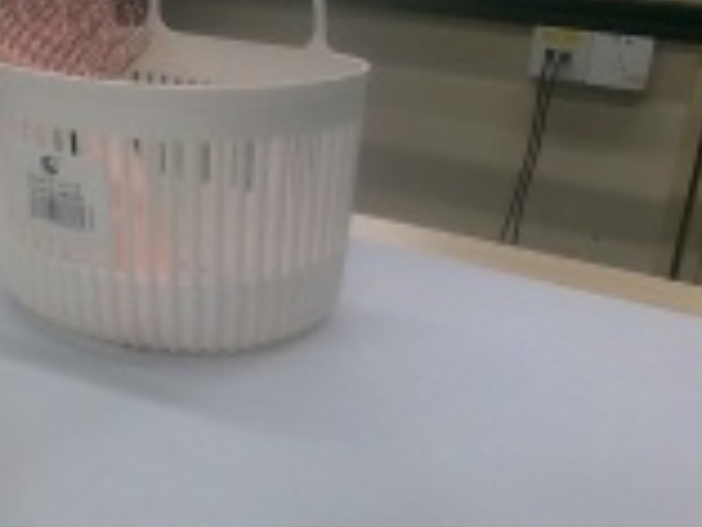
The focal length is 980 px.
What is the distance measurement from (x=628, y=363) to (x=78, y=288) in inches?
8.28

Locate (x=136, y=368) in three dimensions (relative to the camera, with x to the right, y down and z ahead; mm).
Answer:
(-78, 38, 345)

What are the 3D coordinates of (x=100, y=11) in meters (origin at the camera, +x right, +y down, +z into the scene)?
(-0.110, -0.110, 0.424)

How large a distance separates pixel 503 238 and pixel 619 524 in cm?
136.2

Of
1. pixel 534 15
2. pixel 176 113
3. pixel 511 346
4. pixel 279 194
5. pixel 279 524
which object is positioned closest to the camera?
pixel 279 524

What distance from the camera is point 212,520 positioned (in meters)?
0.264

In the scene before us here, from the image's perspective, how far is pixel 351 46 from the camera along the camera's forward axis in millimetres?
1628

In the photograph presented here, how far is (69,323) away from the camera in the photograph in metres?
0.364

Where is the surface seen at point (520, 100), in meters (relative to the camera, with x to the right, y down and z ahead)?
(0.255, -0.247, 1.542)

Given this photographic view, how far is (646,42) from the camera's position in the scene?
4.701 feet

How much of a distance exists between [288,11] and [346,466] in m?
1.435

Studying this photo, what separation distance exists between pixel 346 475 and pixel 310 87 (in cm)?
13.2

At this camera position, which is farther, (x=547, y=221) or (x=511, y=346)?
(x=547, y=221)

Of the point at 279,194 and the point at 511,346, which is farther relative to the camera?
the point at 511,346

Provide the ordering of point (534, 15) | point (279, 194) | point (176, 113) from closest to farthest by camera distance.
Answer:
point (176, 113) → point (279, 194) → point (534, 15)

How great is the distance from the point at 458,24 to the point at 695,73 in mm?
350

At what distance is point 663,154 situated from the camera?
1.495 meters

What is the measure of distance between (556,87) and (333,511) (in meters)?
1.326

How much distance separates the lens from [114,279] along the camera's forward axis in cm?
34.5

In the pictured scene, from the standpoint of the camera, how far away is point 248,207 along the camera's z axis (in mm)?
341

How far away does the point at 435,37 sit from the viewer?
1.565 metres

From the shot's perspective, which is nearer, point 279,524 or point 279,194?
point 279,524

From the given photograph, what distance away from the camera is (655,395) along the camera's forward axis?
1.168 feet
